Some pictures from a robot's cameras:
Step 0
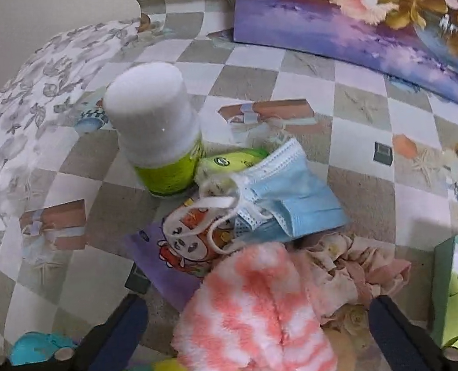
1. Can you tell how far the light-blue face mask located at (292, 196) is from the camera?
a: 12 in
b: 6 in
b
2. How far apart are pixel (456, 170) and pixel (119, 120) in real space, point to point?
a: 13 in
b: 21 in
a
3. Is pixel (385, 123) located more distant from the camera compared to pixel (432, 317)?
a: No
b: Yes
b
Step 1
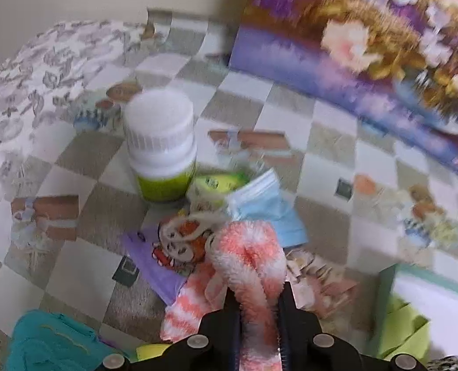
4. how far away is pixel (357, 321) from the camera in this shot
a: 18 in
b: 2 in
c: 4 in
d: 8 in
d
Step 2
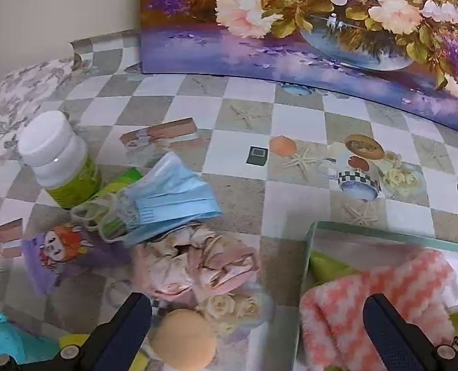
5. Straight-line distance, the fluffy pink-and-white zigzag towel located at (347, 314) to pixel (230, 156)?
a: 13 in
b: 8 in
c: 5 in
b
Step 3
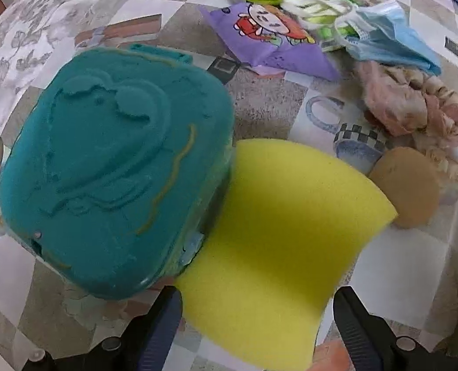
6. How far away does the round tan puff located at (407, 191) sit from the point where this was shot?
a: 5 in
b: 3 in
a
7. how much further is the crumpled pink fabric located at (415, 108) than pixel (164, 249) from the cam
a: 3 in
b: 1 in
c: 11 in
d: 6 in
a
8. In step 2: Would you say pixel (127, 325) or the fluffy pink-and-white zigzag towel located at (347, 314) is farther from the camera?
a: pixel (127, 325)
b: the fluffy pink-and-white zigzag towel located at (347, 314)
b
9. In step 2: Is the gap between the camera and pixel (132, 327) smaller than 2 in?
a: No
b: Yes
a
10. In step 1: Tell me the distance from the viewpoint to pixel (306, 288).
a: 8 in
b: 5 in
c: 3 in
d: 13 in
a
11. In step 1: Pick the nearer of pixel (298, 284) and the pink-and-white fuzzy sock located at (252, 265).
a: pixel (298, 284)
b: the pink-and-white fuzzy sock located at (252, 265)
b
